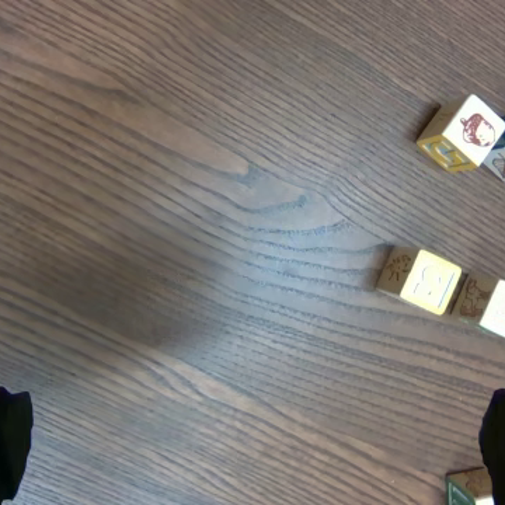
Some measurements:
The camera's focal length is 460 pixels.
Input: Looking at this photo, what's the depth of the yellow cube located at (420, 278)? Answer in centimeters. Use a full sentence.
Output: Relative to the camera, the yellow cube located at (420, 278) sits at a depth of 26.1cm.
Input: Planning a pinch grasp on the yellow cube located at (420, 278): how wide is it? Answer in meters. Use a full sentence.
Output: Measured across, the yellow cube located at (420, 278) comes to 0.042m.
